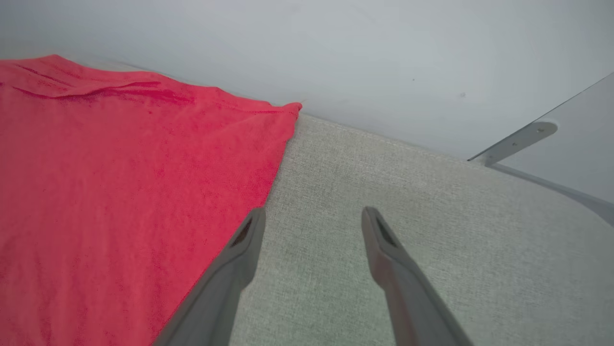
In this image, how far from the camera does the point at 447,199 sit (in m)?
0.226

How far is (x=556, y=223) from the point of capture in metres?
0.230

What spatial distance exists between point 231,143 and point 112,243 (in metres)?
0.130

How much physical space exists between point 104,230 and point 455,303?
0.299m

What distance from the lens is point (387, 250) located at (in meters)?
0.084

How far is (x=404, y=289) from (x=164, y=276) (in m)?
0.186

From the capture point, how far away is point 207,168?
22.7 centimetres

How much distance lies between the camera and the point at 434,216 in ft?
0.714

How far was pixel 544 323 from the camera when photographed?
0.627ft

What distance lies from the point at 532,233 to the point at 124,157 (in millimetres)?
403

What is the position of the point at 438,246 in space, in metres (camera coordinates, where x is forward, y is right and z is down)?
(0.207, 0.116, 0.065)

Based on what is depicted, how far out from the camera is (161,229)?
19.8 cm

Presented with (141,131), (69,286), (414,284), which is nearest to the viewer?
(414,284)

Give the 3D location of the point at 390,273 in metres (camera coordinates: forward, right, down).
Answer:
(0.079, 0.028, 0.034)

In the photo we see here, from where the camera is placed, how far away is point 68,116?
24.1 centimetres

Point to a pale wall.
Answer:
[335,47]

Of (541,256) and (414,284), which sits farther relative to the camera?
(541,256)

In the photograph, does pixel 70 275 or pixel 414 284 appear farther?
pixel 70 275
